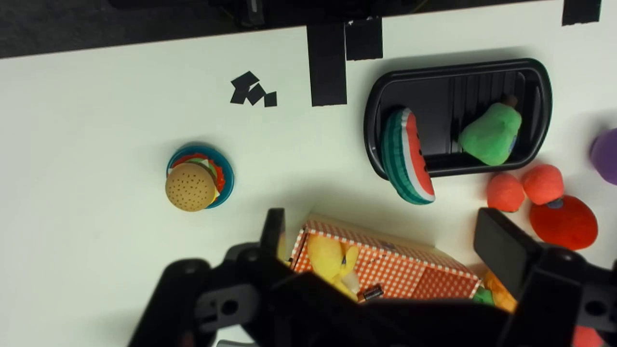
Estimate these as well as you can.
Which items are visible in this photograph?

The photograph shows a toy burger, several plush fruits, a black tray, a checkered box, and pieces of black tape on a white surface.

From where this photo was taken, how far away is the green pear-like plush at <491, 134>?

About 463 mm.

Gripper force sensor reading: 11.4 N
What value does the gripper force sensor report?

11.4 N

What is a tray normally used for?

Holding or carrying items

I'd like the distance from the camera to the tray at <423, 91>.

About 495 mm.

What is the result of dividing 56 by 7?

Dividing 56 by 7 gives 8.

Is distance camera to the yellow plush at <325, 256> smaller than 1200 mm? (Y/N)

Y.

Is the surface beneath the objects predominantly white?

Yes, the surface beneath the objects is predominantly white.

